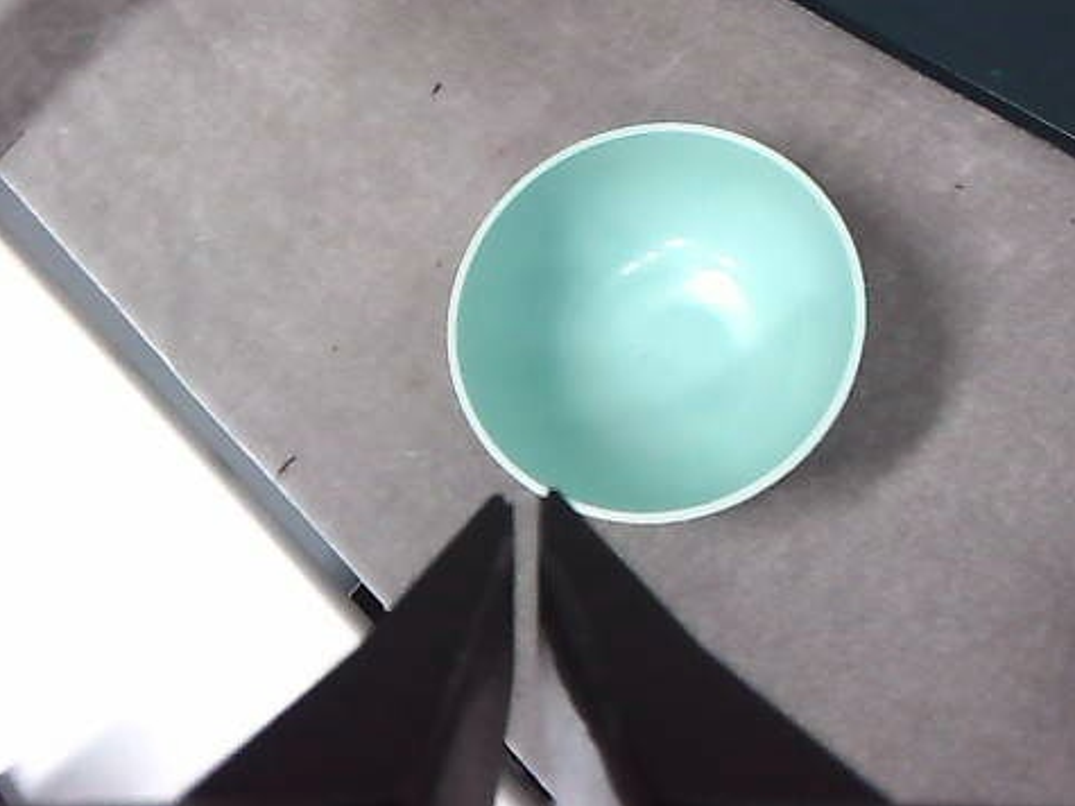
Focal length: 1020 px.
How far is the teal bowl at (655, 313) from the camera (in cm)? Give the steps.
Real size ≈ 12.8 cm
Opposite edges: (449, 322), (863, 322)
Apparent size = 863 − 449 = 414 px
Distance from the camera = focal length × real size / apparent size = 1020 × 12.8 / 414 = 31.5 cm
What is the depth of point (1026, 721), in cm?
27.6
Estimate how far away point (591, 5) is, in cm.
40.2
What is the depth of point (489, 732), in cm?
9.8
